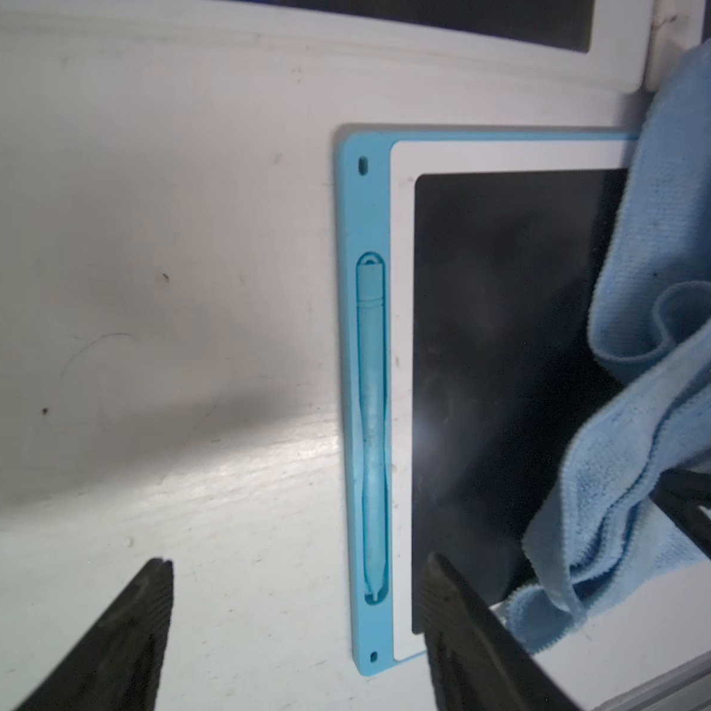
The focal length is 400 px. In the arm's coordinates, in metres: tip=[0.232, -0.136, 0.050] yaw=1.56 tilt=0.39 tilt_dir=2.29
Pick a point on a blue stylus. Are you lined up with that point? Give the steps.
Blue stylus: at (371, 431)
Where the gripper would land: (262, 483)
Gap right in the picture ≈ 0.040 m
Gap up in the picture ≈ 0.013 m
Picture right, in the arm's axes = (cos(yaw), sin(yaw)) = (cos(1.56), sin(1.56)) = (0.011, 1.000)
Picture up, in the arm's axes = (-sin(yaw), cos(yaw)) = (-1.000, 0.011)
Move = gap right · picture right + gap up · picture up = 0.040 · (0.011, 1.000) + 0.013 · (-1.000, 0.011) = (-0.013, 0.040) m
New position = tip + move = (0.232, -0.136) + (-0.013, 0.040) = (0.219, -0.096) m
Length of the move = √((-0.013)² + 0.040²) = 0.042 m
Lined up (within 0.02 m)? 0.042 ≥ 0.02, so no
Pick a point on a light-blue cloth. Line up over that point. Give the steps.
Light-blue cloth: at (698, 246)
Where the gripper would land: (262, 483)
Gap right in the picture ≈ 0.179 m
Gap up in the picture ≈ 0.073 m
Picture right, in the arm's axes = (cos(yaw), sin(yaw)) = (cos(1.56), sin(1.56)) = (0.011, 1.000)
Picture up, in the arm's axes = (-sin(yaw), cos(yaw)) = (-1.000, 0.011)
Move = gap right · picture right + gap up · picture up = 0.179 · (0.011, 1.000) + 0.073 · (-1.000, 0.011) = (-0.071, 0.180) m
New position = tip + move = (0.232, -0.136) + (-0.071, 0.180) = (0.161, 0.044) m
Length of the move = √((-0.071)² + 0.180²) = 0.193 m
Lined up to begin with (within 0.02 m)? 0.193 ≥ 0.02, so no
